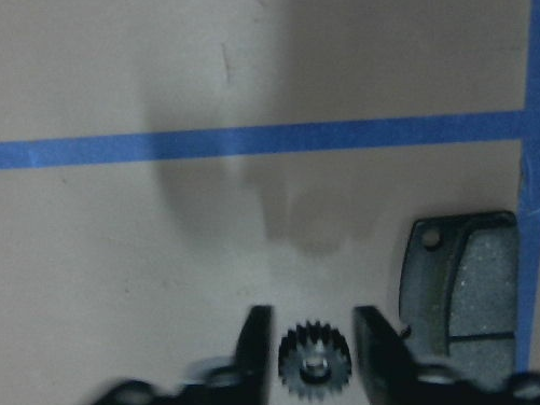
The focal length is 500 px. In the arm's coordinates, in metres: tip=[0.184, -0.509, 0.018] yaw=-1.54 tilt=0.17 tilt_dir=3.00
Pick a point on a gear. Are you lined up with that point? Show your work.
Gear: pixel (313, 351)
Spot straight below the gripper: (313, 329)
Error right in the picture ~ 0.000 m
Error up in the picture ~ -0.005 m
Picture right, in the arm's axes = (cos(yaw), sin(yaw)) = (cos(-1.54), sin(-1.54)) = (0.031, -1.000)
Picture up, in the arm's axes = (-sin(yaw), cos(yaw)) = (1.000, 0.031)
Move = error right * picture right + error up * picture up = 0.000 * (0.031, -1.000) + (-0.005) * (1.000, 0.031) = (-0.005, 0.000) m
New position = tip + move = (0.184, -0.509) + (-0.005, 0.000) = (0.179, -0.509) m
Distance to move = sqrt((-0.005)**2 + 0.000**2) = 0.005 m
Lined up (within 0.02 m)? 0.005 < 0.02, so yes
